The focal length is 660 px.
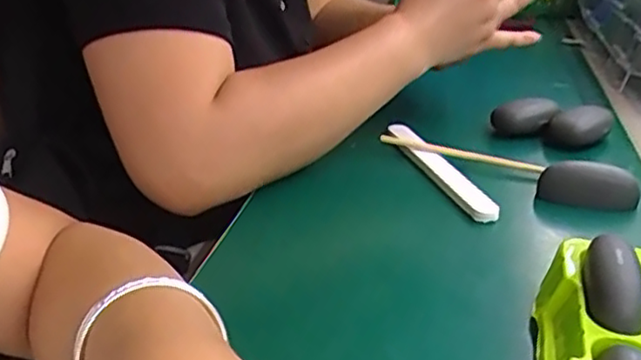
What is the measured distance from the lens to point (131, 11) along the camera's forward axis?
1.602 ft

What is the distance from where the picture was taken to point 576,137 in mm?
564

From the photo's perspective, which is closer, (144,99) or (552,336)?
(552,336)

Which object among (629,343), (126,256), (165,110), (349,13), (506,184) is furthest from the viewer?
(349,13)

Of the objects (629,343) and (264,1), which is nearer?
(629,343)

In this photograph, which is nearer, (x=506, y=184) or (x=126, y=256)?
(x=126, y=256)

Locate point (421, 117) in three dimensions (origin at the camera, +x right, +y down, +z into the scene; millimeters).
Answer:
(99, -60, 644)

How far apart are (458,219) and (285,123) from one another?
0.462ft

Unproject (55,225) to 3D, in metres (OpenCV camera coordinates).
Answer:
(-0.135, 0.023, 0.338)

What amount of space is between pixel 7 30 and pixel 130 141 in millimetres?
172

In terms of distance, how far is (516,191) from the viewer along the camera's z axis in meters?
0.505

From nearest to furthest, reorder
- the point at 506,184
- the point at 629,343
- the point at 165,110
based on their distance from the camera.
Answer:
the point at 629,343
the point at 165,110
the point at 506,184

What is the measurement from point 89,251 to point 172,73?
0.155m

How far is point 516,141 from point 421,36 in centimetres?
14.2

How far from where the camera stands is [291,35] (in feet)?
2.200

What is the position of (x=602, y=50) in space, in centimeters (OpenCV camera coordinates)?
(32.6, -15.1, 76.9)

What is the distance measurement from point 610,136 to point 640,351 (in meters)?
0.323

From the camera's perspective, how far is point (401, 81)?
514 mm

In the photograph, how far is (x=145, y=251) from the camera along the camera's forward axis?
13.14 inches

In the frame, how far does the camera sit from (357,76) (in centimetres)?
50.0

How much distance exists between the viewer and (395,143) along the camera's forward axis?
56.6 cm

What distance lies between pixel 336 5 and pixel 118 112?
478mm

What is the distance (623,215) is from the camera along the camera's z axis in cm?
46.6
